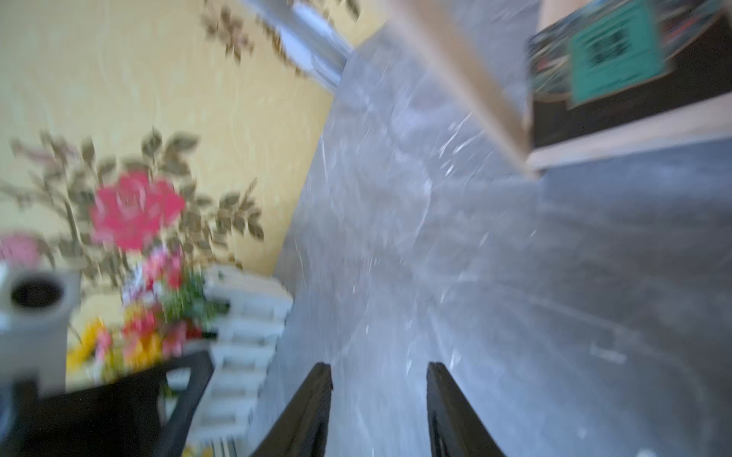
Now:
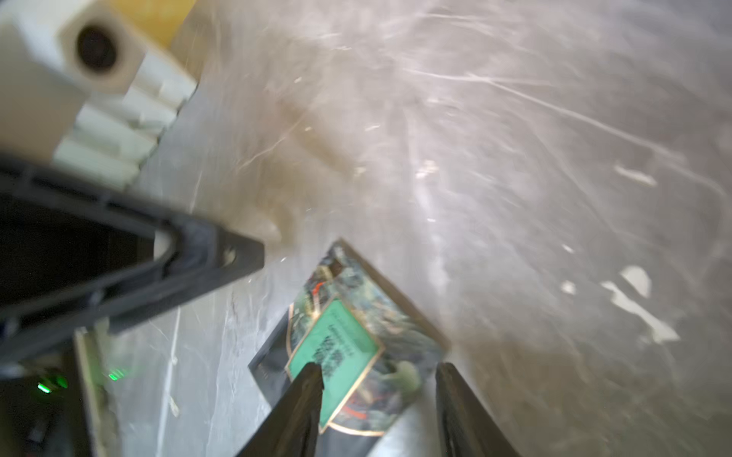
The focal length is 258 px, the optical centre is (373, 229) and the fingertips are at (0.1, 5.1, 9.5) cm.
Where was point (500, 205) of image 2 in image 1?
[515, 391]
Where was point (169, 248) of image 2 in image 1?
out of view
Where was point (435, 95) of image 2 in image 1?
[443, 294]
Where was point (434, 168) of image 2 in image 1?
[459, 358]
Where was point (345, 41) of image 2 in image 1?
[376, 254]
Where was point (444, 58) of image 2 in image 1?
[441, 263]
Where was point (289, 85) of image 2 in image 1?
[349, 295]
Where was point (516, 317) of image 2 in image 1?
out of view
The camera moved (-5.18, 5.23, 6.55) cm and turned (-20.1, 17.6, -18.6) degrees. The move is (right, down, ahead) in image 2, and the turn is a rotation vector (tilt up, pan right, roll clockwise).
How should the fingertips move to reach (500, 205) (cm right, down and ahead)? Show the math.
Match in image 1: (515, 391)
Lens distortion: small
Without the rotation = (515, 391) rotated by (20.1, -17.6, 18.6) degrees = (380, 294)
Parallax in x = 380 - 500 = -120 px
Pixels from centre = 380 - 373 = 7 px
Depth = (focal length × move right - pixels from centre × move ahead) / parallax = (258 × (-5.18) - 7 × 6.55) / (-120) = (-1336.44 - 45.85) / (-120) = -1382.29 / (-120) = 11.5 cm
Right of the camera = (x - centre x) × depth / focal length = (500 - 373) × 11.5 / 258 = 5.7 cm
Down from the camera = (y - centre y) × depth / focal length = (205 - 229) × 11.5 / 258 = -1.1 cm
From the fingertips = (right, down, depth) - fingertips = (5.7, -1.1, 11.5) - (0.1, 5.1, 9.5) = (5.6, -6.2, 2.0) cm
Is that point where the fingertips would close? no
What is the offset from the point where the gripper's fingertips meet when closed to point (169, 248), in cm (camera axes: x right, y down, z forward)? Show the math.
Match in image 1: out of view, so can't triangulate
Estimated depth ≈ 8.4 cm
Right of the camera = (x - centre x) × depth / focal length = (169 - 373) × 8.4 / 258 = -6.6 cm
Down from the camera = (y - centre y) × depth / focal length = (248 - 229) × 8.4 / 258 = 0.6 cm
From the fingertips = (right, down, depth) - fingertips = (-6.6, 0.6, 8.4) - (0.1, 5.1, 9.5) = (-6.7, -4.5, -1.1) cm
Is that point where the fingertips would close? no
